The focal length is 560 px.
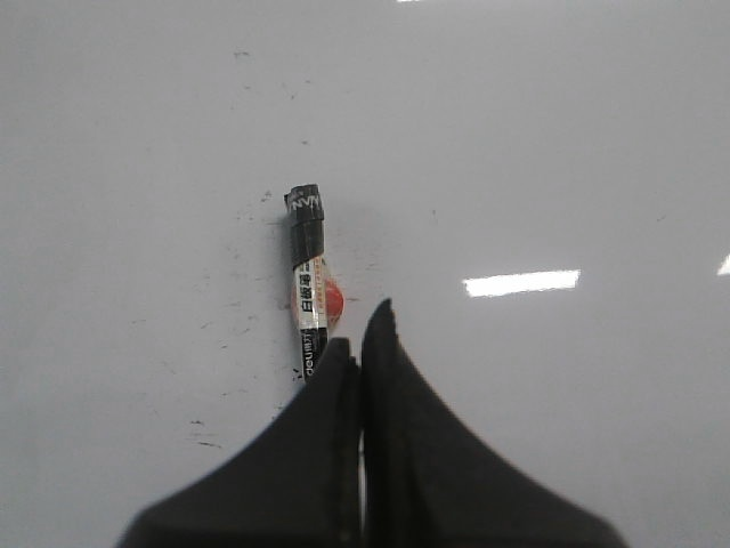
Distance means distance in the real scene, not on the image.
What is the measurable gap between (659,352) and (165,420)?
290mm

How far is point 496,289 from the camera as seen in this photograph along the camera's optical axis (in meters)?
0.340

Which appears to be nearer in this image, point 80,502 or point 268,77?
point 80,502

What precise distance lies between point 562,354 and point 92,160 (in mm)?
311

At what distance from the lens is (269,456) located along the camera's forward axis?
0.247ft

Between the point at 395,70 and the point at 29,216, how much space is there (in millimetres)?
245

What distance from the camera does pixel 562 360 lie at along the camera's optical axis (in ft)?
1.088

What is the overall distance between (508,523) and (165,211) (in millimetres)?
322

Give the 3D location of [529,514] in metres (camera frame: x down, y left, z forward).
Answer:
(0.029, -0.018, 0.062)

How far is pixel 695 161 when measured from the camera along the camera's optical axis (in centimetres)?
35.2

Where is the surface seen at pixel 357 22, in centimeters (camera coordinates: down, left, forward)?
(-14.8, 0.6, 36.8)

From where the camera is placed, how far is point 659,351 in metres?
0.331

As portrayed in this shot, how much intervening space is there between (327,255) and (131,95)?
6.44 inches

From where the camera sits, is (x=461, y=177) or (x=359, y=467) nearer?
(x=359, y=467)

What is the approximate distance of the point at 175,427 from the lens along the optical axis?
322 millimetres

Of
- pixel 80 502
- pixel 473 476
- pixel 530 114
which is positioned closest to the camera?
pixel 473 476

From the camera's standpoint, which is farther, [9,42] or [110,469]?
[9,42]

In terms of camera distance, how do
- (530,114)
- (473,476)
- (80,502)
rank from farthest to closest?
(530,114) → (80,502) → (473,476)

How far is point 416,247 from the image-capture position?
345 mm

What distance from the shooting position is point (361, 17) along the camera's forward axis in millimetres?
369

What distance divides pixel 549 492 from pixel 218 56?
356 mm

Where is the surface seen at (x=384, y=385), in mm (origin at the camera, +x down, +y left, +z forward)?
(24, -3, 98)

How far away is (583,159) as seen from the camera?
0.355m
